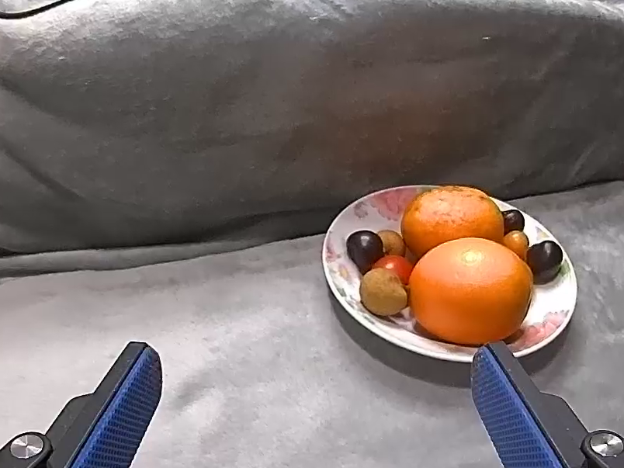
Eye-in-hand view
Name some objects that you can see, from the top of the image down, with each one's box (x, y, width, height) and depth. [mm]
- floral plate: [322, 185, 255, 177]; 285 mm
- orange fruit: [400, 185, 104, 73]; 307 mm
- brown round fruit: [377, 230, 29, 26]; 327 mm
- dark purple grape: [346, 231, 39, 43]; 312 mm
- orange fruit: [408, 237, 125, 108]; 249 mm
- dark purple grape: [527, 240, 36, 44]; 299 mm
- brown round fruit: [360, 269, 48, 48]; 272 mm

